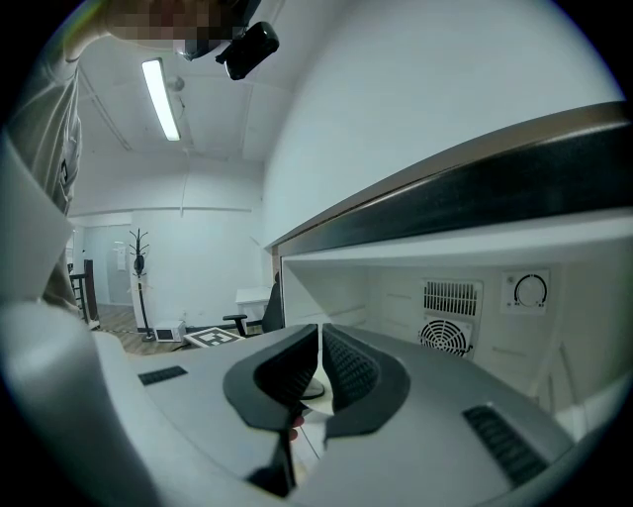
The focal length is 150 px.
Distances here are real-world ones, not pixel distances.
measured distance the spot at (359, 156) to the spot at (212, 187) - 2.8 meters
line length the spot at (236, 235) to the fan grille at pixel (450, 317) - 2.8 meters
